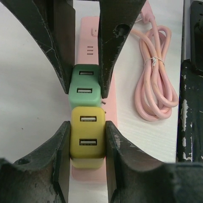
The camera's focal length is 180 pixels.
Operator: How wide is the green plug @ x=86, y=86 where the fingers would close on it? Roughly is fine.
Robot: Around 1 inch.
